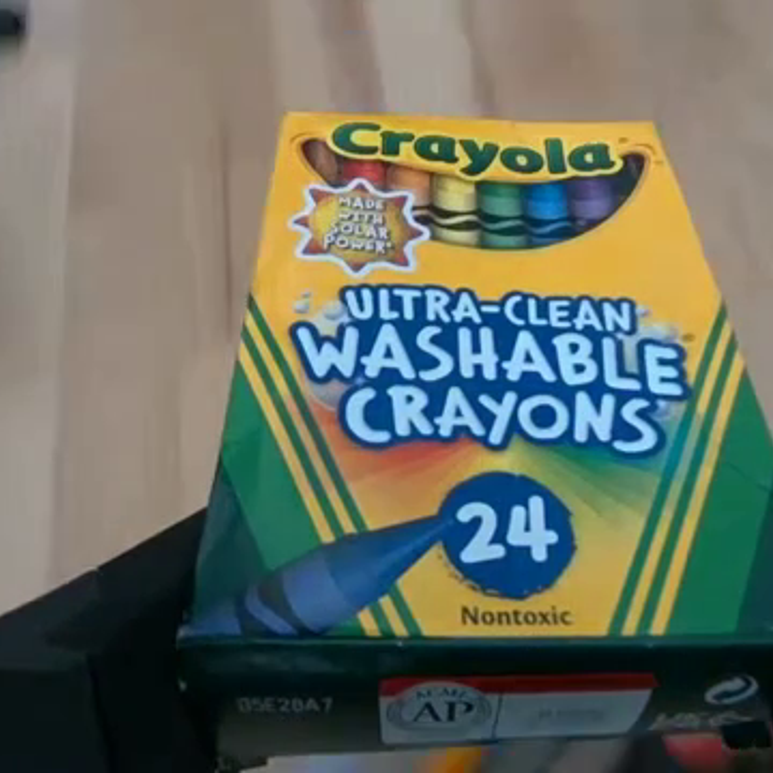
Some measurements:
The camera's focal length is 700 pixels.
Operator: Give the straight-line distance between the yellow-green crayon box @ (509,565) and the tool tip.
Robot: 1.4 inches, roughly.
